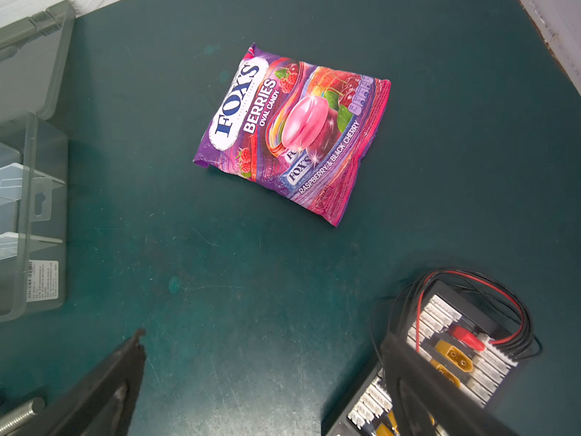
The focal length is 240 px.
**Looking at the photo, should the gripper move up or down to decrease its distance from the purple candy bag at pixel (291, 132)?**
up

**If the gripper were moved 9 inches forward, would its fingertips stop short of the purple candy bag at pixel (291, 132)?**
no

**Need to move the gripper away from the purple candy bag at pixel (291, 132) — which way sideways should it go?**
left

